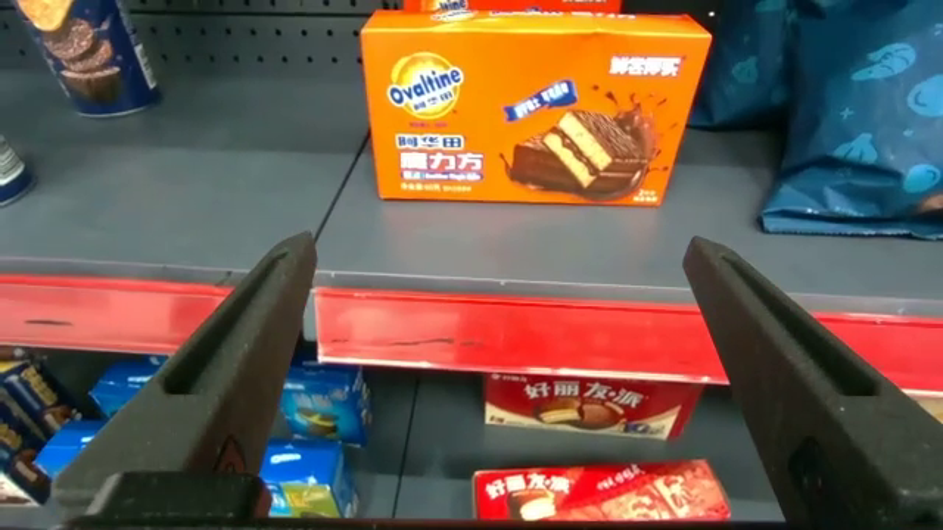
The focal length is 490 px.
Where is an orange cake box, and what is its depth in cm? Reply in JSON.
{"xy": [528, 102], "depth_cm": 27.4}
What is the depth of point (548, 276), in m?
0.25
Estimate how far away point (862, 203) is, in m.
0.27
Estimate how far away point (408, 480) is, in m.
0.57
